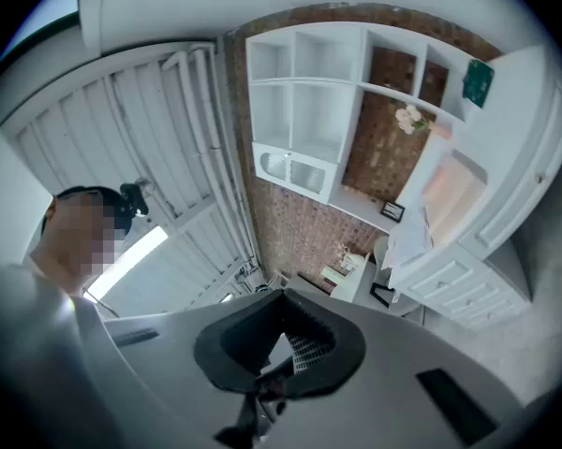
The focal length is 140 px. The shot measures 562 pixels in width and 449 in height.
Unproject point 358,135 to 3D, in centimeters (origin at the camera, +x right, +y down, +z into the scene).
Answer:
(51.8, -60.2, 78.5)

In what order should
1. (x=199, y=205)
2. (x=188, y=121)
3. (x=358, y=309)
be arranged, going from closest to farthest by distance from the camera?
1. (x=358, y=309)
2. (x=188, y=121)
3. (x=199, y=205)

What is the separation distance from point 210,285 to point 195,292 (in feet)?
1.332

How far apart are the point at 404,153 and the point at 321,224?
1065 mm

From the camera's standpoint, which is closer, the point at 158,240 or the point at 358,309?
the point at 358,309

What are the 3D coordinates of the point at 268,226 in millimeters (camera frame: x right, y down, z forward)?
(-214, 39, 2390)

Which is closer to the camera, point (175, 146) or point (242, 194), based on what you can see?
point (175, 146)

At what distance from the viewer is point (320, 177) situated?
843 millimetres

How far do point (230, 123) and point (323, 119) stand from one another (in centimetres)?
113.6

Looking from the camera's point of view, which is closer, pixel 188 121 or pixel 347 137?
pixel 347 137

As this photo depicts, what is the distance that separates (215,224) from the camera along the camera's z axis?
2441 millimetres

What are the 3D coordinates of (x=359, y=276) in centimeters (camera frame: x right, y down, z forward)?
(75.5, 50.8, 122.6)

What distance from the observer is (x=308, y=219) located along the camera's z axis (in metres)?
1.651

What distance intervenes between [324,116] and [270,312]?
42.58 inches

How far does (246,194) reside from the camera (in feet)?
7.132

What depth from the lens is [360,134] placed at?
773 millimetres

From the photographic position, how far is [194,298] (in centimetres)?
278.7

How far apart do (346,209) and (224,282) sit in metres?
3.245

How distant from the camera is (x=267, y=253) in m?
3.179

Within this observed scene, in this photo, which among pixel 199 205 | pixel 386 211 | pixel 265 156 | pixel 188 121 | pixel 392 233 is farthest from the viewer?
pixel 199 205

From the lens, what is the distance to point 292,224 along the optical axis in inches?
75.12

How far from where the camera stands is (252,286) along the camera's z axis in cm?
415.2

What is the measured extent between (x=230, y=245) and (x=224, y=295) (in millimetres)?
1633
